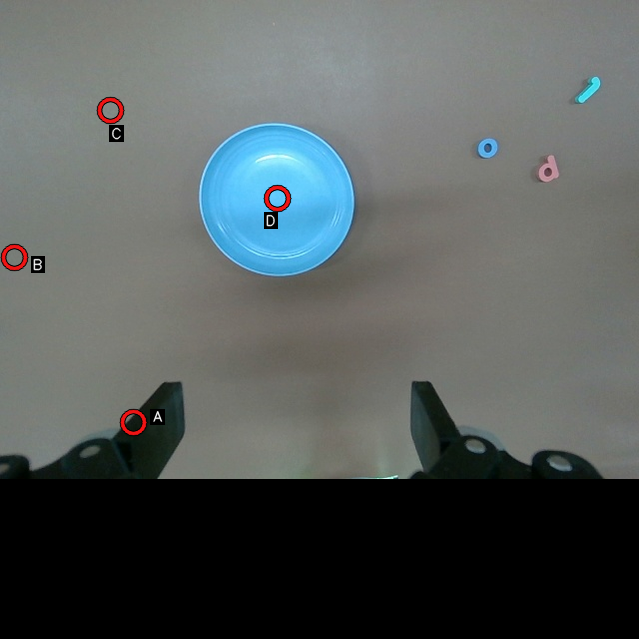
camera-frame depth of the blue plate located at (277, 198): 0.513 metres
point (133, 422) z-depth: 0.119 metres
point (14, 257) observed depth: 0.536 metres
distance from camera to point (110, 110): 0.486 metres
